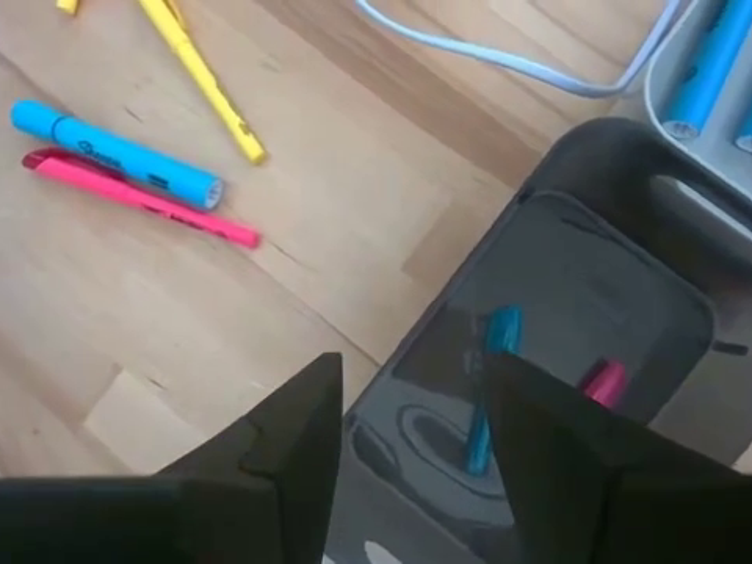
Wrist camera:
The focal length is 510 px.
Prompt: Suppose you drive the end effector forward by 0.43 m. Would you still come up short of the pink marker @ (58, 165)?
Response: No

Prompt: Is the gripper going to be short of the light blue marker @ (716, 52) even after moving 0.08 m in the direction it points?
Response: Yes

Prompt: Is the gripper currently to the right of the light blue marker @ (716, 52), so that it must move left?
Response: No

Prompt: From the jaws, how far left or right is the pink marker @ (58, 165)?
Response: About 0.179 m left.

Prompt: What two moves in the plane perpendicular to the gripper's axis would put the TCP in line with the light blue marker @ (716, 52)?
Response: It's 0.155 m right and 0.076 m up.

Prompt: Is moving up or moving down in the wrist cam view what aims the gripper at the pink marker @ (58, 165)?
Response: Up in the wrist-cam view.

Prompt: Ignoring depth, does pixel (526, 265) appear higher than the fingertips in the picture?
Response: Yes.

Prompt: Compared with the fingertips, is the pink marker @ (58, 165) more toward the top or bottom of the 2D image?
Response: The pink marker @ (58, 165) is closer to the top edge than the fingertips.

